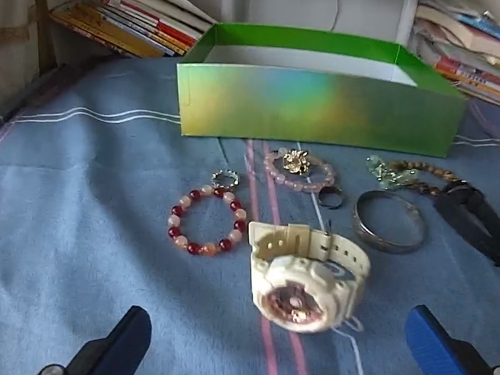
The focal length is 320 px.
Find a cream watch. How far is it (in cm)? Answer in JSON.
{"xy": [303, 278], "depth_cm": 13.9}
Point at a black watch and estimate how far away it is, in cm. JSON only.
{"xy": [479, 226], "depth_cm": 23.2}
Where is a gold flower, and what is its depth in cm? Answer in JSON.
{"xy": [299, 169], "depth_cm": 25.7}
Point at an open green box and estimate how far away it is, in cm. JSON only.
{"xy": [319, 109], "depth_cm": 26.7}
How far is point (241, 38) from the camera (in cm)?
39.3
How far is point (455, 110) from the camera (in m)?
0.263
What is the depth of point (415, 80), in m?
0.364
